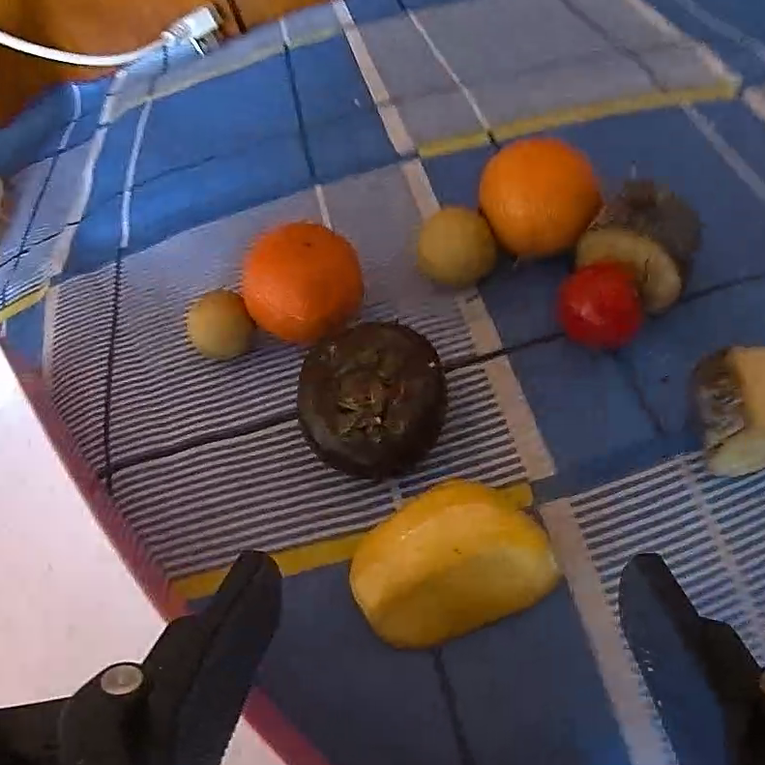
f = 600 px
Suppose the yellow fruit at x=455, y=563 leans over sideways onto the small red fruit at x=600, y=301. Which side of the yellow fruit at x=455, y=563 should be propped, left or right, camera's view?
Right
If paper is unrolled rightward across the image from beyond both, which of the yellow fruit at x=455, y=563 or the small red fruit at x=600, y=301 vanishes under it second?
The small red fruit
